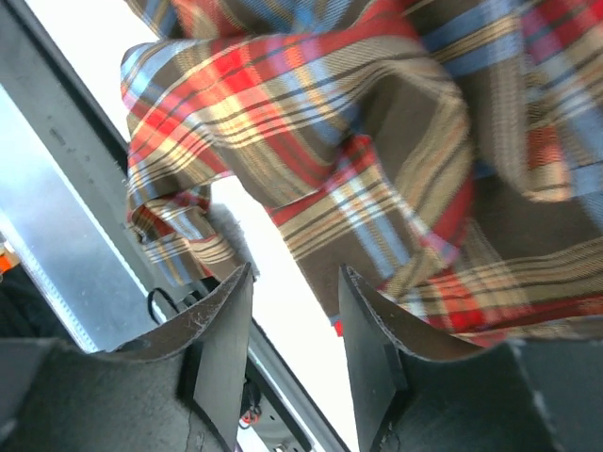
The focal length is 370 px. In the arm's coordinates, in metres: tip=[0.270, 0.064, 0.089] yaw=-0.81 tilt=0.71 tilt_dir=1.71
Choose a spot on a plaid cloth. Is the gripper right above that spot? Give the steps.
Plaid cloth: at (377, 141)
Spot straight below the gripper: (366, 218)
Offset right in the image ≈ 0.010 m
Offset up in the image ≈ 0.047 m
Image right, in the arm's axes = (cos(yaw), sin(yaw)) = (cos(-0.81), sin(-0.81)) = (0.689, -0.724)
Image up, in the arm's axes = (-sin(yaw), cos(yaw)) = (0.724, 0.689)
Move = offset right * image right + offset up * image up = 0.010 * (0.689, -0.724) + 0.047 * (0.724, 0.689) = (0.041, 0.025) m
New position = tip + move = (0.270, 0.064) + (0.041, 0.025) = (0.311, 0.089) m
Distance to move = sqrt(0.041^2 + 0.025^2) = 0.048 m
Lined up (within 0.02 m)? 0.048 >= 0.02, so no
